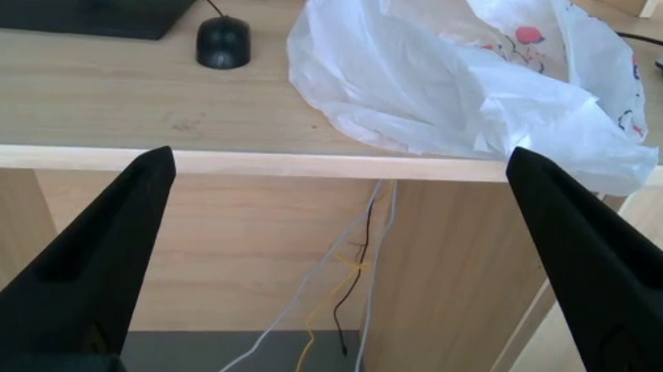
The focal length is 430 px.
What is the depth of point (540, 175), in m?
0.120
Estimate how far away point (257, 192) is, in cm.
94.5
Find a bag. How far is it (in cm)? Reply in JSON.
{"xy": [451, 63], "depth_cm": 23.9}
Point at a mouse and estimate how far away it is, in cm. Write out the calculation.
Pixel: (224, 38)
Edge pixels: (197, 42), (249, 42)
Apparent size = 249 - 197 = 52 px
Actual size ~ 4.8 cm
Distance from the camera = focal length * actual size / apparent size = 430 * 4.8 / 52 = 39.7 cm
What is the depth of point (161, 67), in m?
0.398
